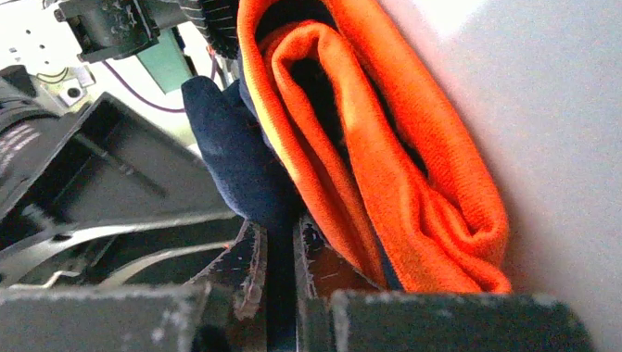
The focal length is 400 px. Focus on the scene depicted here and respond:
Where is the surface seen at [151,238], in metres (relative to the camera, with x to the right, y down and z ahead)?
(-0.091, 0.036, 0.221)

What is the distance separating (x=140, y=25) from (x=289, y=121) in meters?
0.404

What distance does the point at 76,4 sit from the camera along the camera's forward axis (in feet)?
1.294

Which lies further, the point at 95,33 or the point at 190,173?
the point at 95,33

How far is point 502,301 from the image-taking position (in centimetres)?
3.5

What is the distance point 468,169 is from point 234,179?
73 mm

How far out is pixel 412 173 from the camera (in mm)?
98

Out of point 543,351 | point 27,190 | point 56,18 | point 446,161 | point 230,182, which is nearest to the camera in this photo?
point 543,351

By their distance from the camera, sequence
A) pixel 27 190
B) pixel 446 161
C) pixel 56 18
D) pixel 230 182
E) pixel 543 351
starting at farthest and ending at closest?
pixel 56 18 → pixel 27 190 → pixel 230 182 → pixel 446 161 → pixel 543 351

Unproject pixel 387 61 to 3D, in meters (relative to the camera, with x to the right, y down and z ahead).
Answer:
(0.019, -0.029, 0.103)

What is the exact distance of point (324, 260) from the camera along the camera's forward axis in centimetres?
9.5

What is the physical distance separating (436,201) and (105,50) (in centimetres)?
44.5

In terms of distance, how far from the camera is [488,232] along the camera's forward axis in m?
0.087

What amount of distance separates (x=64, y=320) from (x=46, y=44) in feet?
1.581

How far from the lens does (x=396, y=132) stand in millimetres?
109

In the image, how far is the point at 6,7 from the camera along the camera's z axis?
25.54 inches

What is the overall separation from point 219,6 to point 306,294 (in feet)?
0.541

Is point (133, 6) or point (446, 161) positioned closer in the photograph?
point (446, 161)

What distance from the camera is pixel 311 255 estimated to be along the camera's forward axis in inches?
3.90

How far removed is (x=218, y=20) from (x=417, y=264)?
15.9cm

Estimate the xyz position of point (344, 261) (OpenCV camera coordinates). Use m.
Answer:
(0.008, 0.021, 0.096)

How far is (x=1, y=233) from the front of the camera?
159 millimetres
